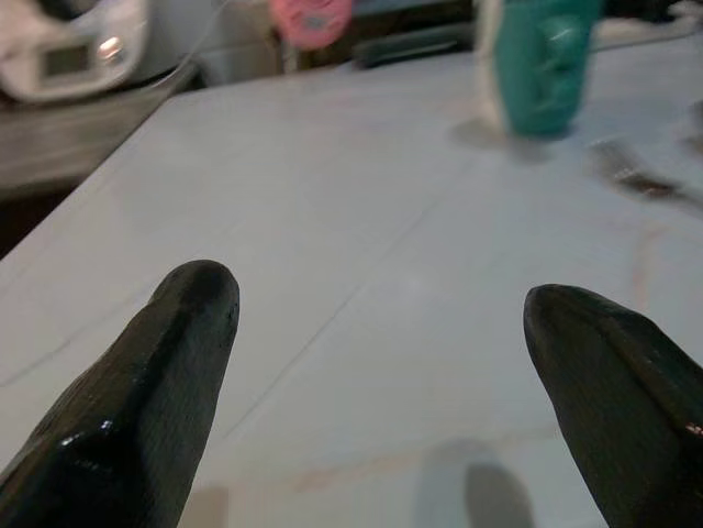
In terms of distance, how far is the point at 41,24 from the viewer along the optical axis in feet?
2.574

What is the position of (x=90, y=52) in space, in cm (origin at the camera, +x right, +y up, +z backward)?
(-46.4, 36.1, -77.1)

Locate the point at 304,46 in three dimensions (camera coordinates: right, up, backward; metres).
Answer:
(-0.080, 0.325, -0.679)

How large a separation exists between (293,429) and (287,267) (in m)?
0.102

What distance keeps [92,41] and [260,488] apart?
893mm

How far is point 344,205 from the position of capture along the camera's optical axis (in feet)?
0.951

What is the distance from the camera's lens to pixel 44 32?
0.782 meters

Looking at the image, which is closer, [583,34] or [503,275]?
[503,275]

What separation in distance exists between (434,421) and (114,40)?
2.884 ft

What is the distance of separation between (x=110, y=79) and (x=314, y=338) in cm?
78.5

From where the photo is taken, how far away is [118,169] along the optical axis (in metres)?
0.436

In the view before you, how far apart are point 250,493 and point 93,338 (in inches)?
4.82

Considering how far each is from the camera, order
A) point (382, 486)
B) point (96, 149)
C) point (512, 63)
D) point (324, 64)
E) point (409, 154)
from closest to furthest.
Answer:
point (382, 486) → point (512, 63) → point (409, 154) → point (96, 149) → point (324, 64)

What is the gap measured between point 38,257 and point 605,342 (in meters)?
0.332

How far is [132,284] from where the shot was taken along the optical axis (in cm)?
24.3

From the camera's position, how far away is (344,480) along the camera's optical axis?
0.133m

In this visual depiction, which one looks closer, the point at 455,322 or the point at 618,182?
the point at 455,322

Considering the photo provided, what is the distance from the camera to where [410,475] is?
131 millimetres

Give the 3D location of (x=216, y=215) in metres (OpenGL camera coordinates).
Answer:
(-0.096, 0.031, -0.306)

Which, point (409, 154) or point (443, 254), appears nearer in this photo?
point (443, 254)

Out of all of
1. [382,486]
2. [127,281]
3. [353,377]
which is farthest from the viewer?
[127,281]

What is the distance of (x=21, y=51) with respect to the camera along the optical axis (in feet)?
2.570

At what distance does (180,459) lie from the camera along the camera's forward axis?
70 millimetres
